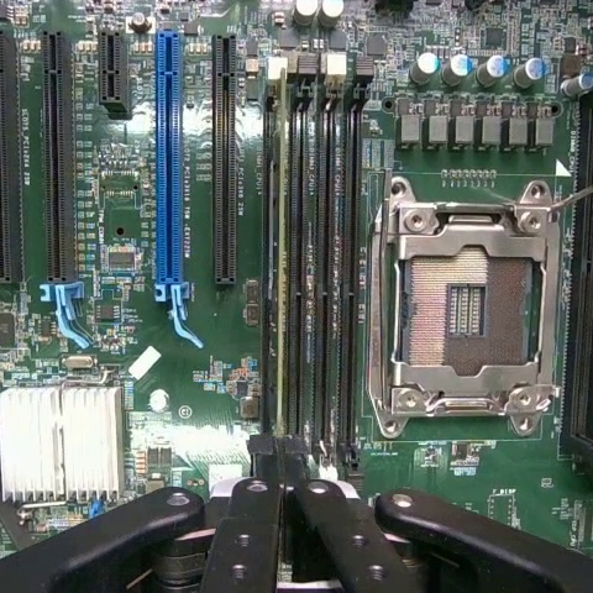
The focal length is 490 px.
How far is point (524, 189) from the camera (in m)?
0.190
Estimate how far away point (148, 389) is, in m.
0.191
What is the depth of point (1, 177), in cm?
17.5
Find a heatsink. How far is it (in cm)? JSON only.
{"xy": [62, 451], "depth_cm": 18.4}
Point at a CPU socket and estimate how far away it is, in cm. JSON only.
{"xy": [462, 272], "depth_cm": 19.0}
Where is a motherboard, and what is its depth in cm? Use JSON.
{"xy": [260, 216], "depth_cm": 18.8}
